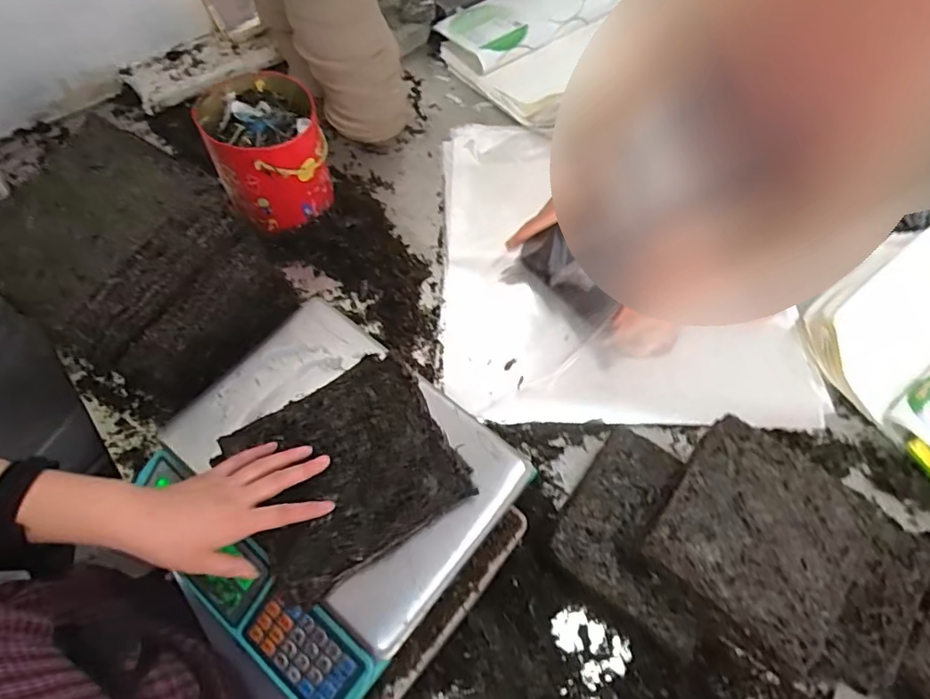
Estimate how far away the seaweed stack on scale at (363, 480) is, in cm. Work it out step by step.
Opposite edges: (255, 540), (444, 433)
True size ≈ 21.6 cm
Size in the image = √((444 - 255)² + (540 - 433)²) = 217 px
Focal length ≈ 540 px
Distance = focal length × true size / size in the image = 540 × 21.6 / 217 = 53.8 cm
